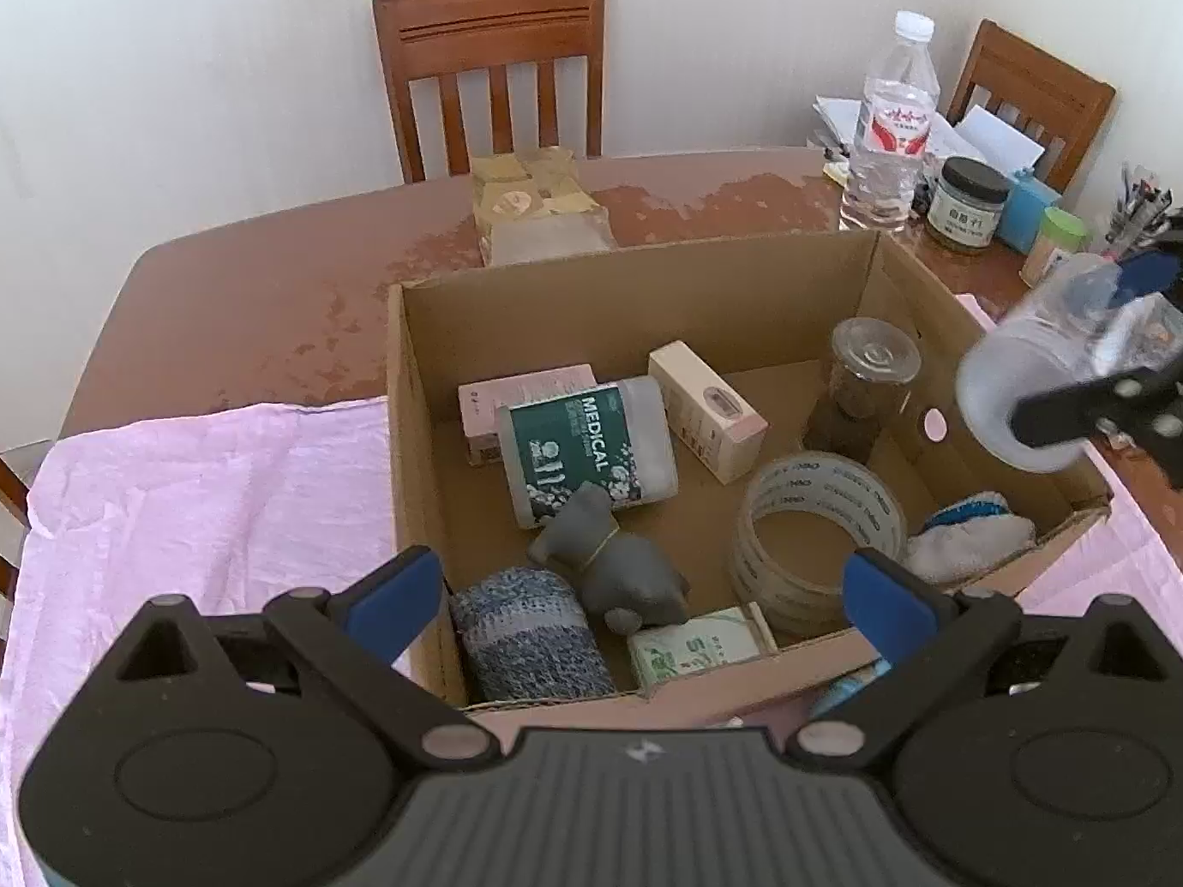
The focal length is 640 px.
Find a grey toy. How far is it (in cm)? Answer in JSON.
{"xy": [624, 578], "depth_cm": 25.6}
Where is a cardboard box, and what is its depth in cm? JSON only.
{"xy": [758, 307], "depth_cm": 37.4}
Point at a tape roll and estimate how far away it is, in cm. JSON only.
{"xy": [829, 485], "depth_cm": 31.6}
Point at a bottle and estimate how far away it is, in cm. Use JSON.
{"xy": [886, 148], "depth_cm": 46.6}
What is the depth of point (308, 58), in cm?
83.5
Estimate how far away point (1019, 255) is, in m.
0.573
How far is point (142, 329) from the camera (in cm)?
41.7
